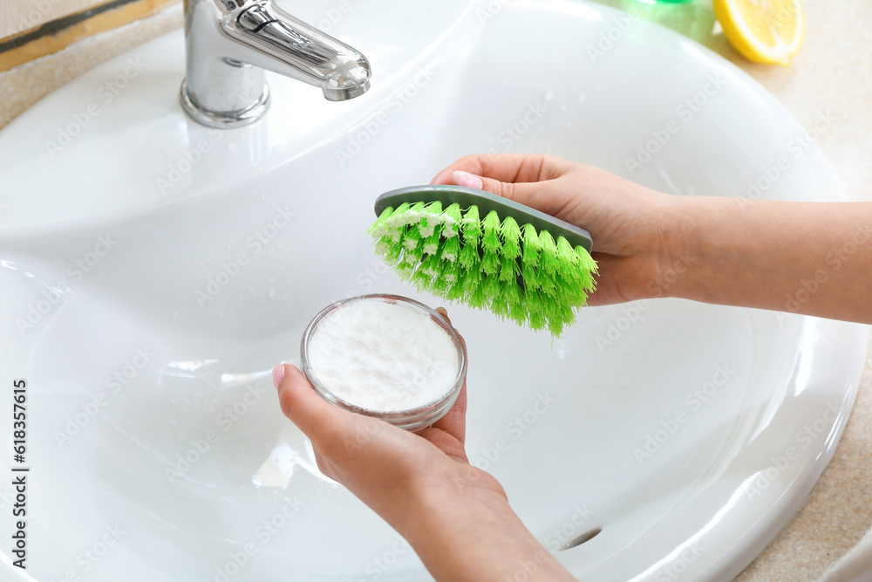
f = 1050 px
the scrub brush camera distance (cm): 58.4
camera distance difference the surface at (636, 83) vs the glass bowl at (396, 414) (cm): 21.3
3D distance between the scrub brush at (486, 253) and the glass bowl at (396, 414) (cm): 10.3
